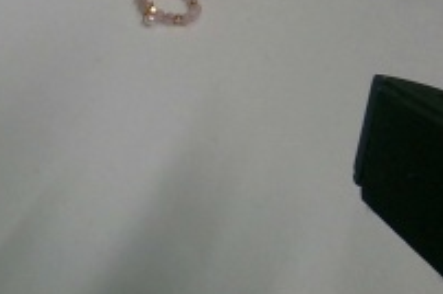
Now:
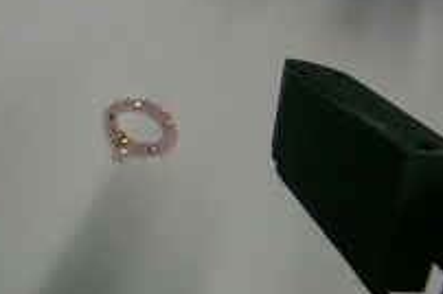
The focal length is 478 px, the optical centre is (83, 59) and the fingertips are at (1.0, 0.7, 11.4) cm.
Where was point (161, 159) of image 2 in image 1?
[185, 29]
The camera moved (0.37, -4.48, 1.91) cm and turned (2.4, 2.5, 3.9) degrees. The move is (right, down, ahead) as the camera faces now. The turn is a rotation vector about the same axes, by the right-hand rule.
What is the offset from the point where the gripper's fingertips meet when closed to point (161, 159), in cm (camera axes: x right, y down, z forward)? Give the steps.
Same point in image 1: (185, 29)
Lens distortion: small
With the camera's turn undone = (185, 29) rotated by (-2.4, -2.5, -3.9) degrees = (162, 43)
Disparity in y = 43 - 159 = -116 px
Pixels from centre = 43 - 59 = -16 px
Depth = (focal length * move down - pixels from centre * move ahead) / disparity = (478 * (-4.48) - (-16) * 1.91) / (-116) = (-2141.44 - (-30.56)) / (-116) = -2110.88 / (-116) = 18.2 cm
Right of the camera = (x - centre x) * depth / focal length = (161 - 83) * 18.2 / 478 = 3.0 cm
Down from the camera = (y - centre y) * depth / focal length = (159 - 59) * 18.2 / 478 = 3.8 cm
Offset = (right, down, depth) - fingertips = (3.0, 3.8, 18.2) - (1.0, 0.7, 11.4) = (2.0, 3.1, 6.8) cm
Would the fingertips close on that exact spot? no
